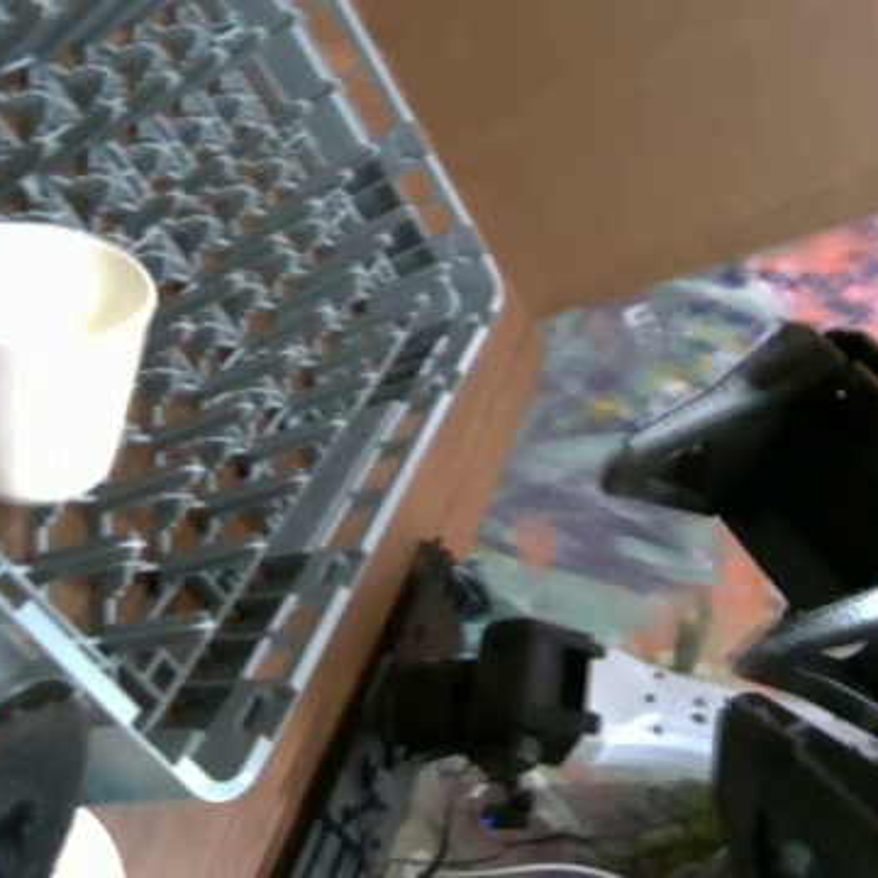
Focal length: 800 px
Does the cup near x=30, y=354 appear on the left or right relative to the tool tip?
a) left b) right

a)

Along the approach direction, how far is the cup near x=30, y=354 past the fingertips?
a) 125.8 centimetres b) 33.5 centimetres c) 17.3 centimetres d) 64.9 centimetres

c)

